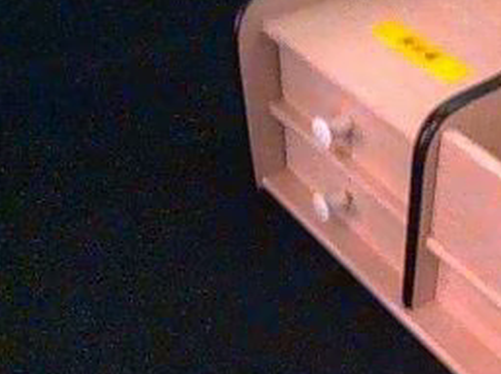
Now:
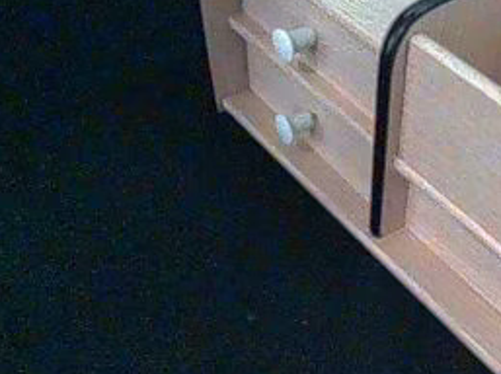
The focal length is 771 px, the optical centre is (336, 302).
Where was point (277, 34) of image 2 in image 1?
[316, 121]
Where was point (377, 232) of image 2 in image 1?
[409, 305]
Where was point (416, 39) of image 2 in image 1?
[447, 133]
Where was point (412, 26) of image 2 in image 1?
[444, 121]
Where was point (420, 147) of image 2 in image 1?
[450, 228]
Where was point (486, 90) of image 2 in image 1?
out of view
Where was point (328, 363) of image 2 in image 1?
out of view
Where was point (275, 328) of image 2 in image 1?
out of view
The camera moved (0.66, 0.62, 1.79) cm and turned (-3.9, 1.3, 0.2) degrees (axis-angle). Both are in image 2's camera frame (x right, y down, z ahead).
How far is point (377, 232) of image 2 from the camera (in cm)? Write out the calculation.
Match in image 1: (409, 305)
Lens distortion: small
With the camera's turn undone = (409, 305) rotated by (3.9, -1.3, -0.2) degrees = (391, 252)
Disparity in y = 252 − 232 = 20 px
Pixels from centre = 252 − 302 = -50 px
Depth = (focal length × move down − pixels from centre × move ahead) / disparity = (771 × 0.62 − (-50) × 1.79) / 20 = (478.02 − (-89.5)) / 20 = 567.52 / 20 = 28.4 cm
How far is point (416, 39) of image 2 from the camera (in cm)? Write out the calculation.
Match in image 1: (447, 133)
Lens distortion: small
With the camera's turn undone = (447, 133) rotated by (3.9, -1.3, -0.2) degrees = (430, 77)
Disparity in y = 77 − 39 = 38 px
Pixels from centre = 77 − 302 = -225 px
Depth = (focal length × move down − pixels from centre × move ahead) / disparity = (771 × 0.62 − (-225) × 1.79) / 38 = (478.02 − (-402.75)) / 38 = 880.77 / 38 = 23.2 cm
